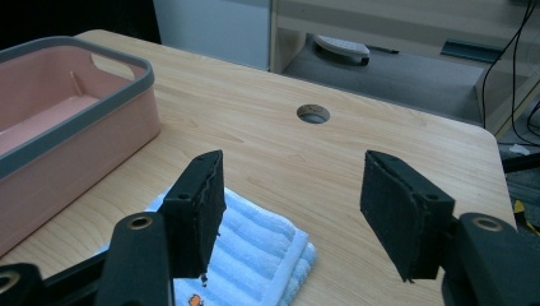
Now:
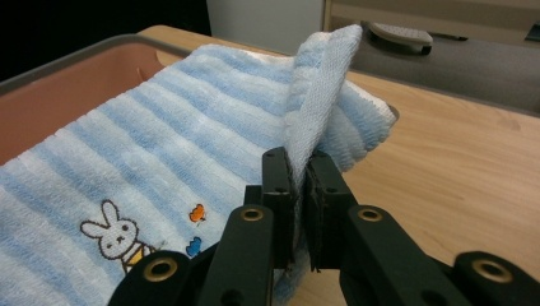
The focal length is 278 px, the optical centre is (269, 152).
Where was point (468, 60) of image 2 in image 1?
[400, 71]
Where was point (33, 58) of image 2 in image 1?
out of view
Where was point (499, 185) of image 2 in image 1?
hidden
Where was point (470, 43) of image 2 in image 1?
[401, 56]
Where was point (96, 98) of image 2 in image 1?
[22, 102]
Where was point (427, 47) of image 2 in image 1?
[365, 59]
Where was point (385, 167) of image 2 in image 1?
[316, 161]
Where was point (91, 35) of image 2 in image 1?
[18, 37]
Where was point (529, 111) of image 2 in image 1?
[448, 115]
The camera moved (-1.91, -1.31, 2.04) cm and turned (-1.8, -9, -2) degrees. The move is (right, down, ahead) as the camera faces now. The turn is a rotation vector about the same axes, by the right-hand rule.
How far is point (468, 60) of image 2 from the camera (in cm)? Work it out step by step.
Match in image 1: (400, 71)
Lens distortion: small
Corrected for the turn = (400, 71) rotated by (1.8, 9, 2) degrees = (463, 59)
Shift in x = 463 − 468 = -5 px, too small to triangulate
Depth ≈ 155.5 cm
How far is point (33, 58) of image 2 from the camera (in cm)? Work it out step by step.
Match in image 1: out of view, so can't triangulate
Depth ≈ 99.6 cm
